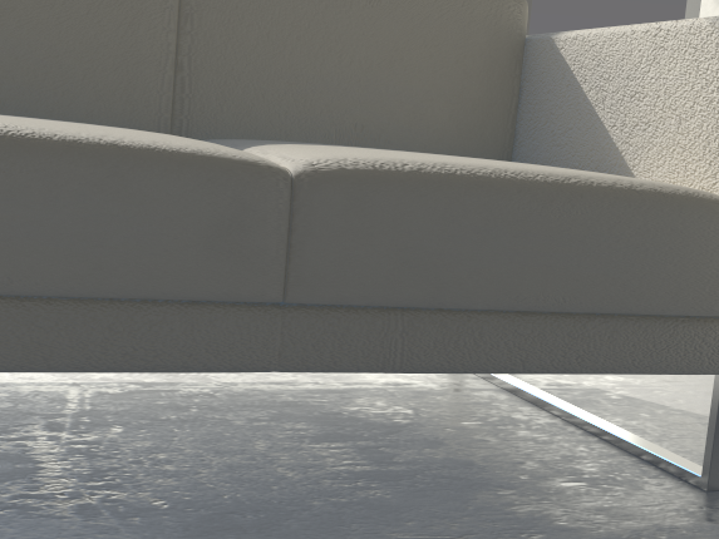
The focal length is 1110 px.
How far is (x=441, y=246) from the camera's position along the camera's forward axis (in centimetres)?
114

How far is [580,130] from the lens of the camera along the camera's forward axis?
5.43 ft

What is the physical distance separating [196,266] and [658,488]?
2.17 feet

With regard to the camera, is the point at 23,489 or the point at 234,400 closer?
the point at 23,489

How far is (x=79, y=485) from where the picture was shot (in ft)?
3.94

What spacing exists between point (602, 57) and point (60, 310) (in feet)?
3.00

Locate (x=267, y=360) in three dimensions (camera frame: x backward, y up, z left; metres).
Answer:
(-1.12, -0.09, 0.09)

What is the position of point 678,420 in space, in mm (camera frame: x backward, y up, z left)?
(-1733, -240, -506)

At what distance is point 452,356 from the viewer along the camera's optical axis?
1185 millimetres

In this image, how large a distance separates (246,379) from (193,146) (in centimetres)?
75

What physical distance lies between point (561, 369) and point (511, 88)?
71 cm

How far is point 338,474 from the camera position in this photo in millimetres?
1311

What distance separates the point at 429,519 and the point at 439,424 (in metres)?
0.41

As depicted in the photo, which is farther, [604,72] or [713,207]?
[604,72]

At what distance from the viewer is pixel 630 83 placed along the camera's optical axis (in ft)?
5.05

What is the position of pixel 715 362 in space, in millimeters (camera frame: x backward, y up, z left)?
(-1312, -112, -429)

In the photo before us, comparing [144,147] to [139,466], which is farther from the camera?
[139,466]

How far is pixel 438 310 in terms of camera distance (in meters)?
1.18

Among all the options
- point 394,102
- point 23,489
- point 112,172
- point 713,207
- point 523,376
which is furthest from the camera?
point 523,376

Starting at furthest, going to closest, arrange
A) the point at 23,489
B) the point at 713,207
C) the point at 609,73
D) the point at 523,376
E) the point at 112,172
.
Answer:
the point at 523,376 → the point at 609,73 → the point at 713,207 → the point at 23,489 → the point at 112,172

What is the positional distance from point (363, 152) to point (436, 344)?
0.23m

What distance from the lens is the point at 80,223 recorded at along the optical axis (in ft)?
3.33

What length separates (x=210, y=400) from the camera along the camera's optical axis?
162cm
